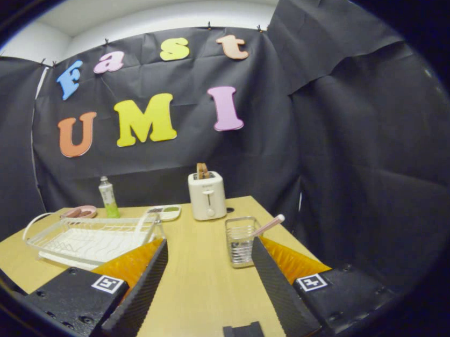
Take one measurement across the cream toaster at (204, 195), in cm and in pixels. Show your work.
Physical size ≈ 11.7 cm
Edges: (190, 197), (224, 193)
Size in pixels = √((224 − 190)² + (197 − 193)²) = 34 px
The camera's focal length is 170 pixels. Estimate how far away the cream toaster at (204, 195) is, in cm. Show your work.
Distance = focal length × physical size / size in pixels = 170 × 11.7 / 34 = 58.5 cm
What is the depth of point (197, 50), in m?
0.812
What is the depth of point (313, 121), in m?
0.734
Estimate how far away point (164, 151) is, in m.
0.870
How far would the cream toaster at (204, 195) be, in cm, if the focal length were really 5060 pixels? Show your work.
Distance = focal length × physical size / size in pixels = 5060 × 11.7 / 34 = 1741.2 cm
